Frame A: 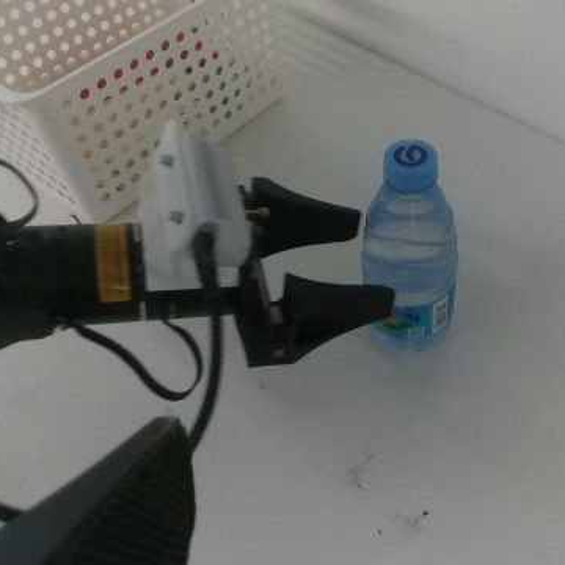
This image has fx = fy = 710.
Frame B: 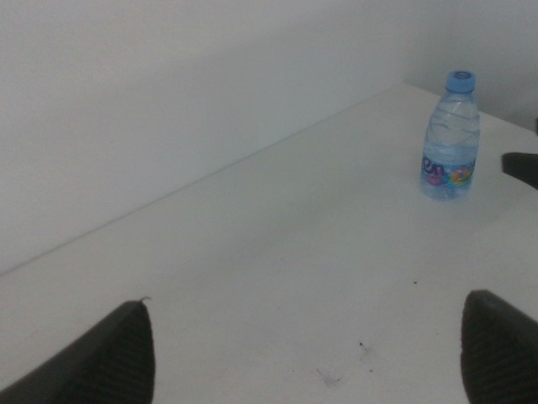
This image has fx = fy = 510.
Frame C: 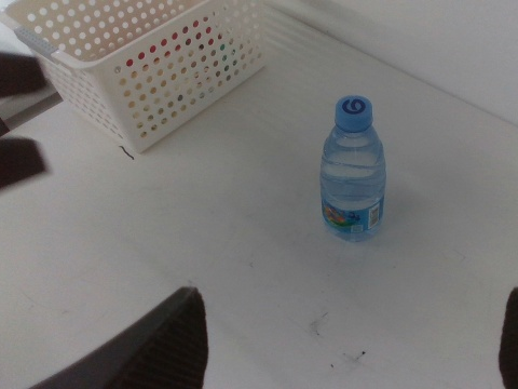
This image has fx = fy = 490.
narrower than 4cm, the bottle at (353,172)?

No.

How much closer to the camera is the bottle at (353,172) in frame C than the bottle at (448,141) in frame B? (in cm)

15.4

